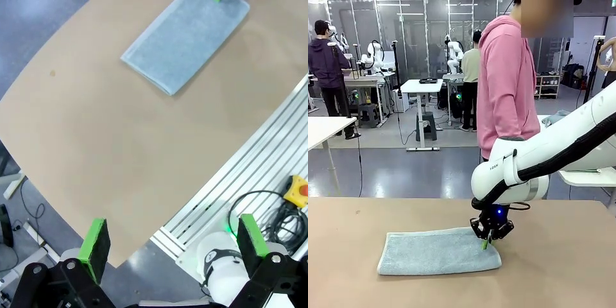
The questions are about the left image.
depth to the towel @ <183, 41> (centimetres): 54.6
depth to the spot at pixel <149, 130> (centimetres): 56.0
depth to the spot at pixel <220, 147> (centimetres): 54.2
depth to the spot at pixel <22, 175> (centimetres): 150.8
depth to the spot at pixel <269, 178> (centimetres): 66.4
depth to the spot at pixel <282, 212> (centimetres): 62.8
